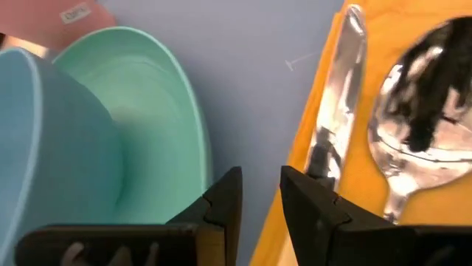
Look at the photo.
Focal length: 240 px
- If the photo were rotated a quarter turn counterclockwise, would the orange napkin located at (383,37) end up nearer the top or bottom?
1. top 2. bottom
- 1
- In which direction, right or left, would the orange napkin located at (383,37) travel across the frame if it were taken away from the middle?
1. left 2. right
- 2
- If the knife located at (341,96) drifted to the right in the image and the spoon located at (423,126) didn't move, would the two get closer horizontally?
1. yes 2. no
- 1
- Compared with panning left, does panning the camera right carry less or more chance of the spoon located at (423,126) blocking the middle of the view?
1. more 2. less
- 1
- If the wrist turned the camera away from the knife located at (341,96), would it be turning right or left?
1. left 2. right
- 1
